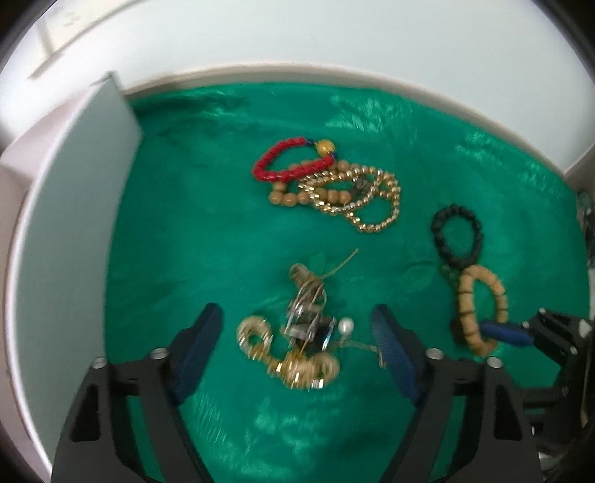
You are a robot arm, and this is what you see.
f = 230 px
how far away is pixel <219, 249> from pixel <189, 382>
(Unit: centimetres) about 11.3 centimetres
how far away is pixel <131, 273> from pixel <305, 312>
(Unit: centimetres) about 14.6 centimetres
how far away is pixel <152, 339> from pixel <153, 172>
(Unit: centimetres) about 15.7 centimetres
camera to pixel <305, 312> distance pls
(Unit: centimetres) about 14.3 centimetres
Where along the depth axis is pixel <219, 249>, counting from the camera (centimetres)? about 16.9 centimetres
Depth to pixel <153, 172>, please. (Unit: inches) about 7.5 inches
